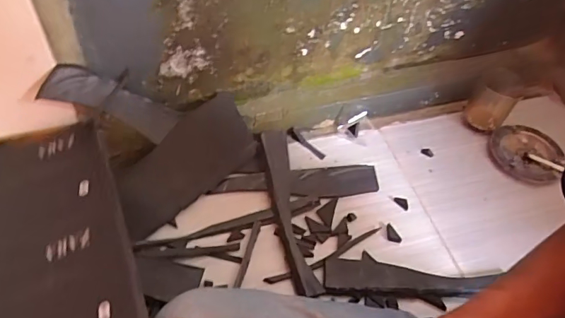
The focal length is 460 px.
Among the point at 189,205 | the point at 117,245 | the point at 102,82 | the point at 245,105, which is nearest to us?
the point at 117,245

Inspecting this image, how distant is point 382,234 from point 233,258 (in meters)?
0.209

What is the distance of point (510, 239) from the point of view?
65.3cm

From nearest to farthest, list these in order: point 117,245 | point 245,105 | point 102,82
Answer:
point 117,245
point 102,82
point 245,105

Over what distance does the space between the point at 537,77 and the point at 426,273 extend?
1.614 ft

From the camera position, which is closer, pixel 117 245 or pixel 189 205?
pixel 117 245

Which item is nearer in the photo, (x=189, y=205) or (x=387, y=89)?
(x=189, y=205)

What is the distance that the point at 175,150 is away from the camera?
62.2 centimetres

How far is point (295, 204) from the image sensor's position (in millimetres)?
655

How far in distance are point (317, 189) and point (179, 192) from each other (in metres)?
0.198

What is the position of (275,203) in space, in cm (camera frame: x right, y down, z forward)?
(-1.0, 6.2, 65.5)

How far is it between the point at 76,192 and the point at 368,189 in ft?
1.301

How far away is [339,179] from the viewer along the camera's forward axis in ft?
2.257

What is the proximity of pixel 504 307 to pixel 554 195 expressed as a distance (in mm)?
422

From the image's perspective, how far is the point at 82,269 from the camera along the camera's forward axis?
17.24 inches

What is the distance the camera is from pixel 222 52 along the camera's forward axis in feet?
2.133

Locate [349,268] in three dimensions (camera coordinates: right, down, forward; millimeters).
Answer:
(86, 140, 594)

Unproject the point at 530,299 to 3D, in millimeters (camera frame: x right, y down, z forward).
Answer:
(192, 108, 361)

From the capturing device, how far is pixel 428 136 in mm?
775

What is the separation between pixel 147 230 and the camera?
608 mm

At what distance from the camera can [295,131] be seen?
0.740 metres

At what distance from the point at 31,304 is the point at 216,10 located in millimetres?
394

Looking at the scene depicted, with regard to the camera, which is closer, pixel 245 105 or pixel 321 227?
pixel 321 227
